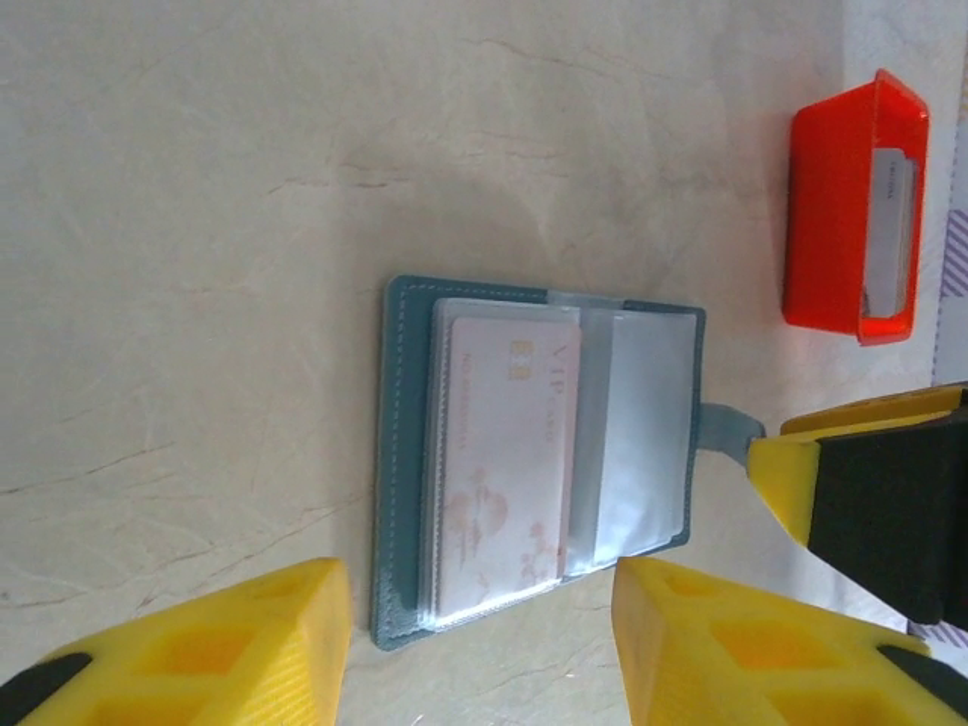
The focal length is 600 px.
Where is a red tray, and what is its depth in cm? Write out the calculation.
Pixel: (847, 204)
Edges: (850, 334), (862, 85)
Size in pixels = √((862 − 850)² + (334 − 85)²) = 249 px
Physical size ≈ 11.8 cm
Depth = focal length × physical size ÷ size in pixels = 600 × 11.8 ÷ 249 = 28.4 cm
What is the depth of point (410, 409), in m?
0.161
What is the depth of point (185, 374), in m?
0.128
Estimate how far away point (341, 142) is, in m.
0.148
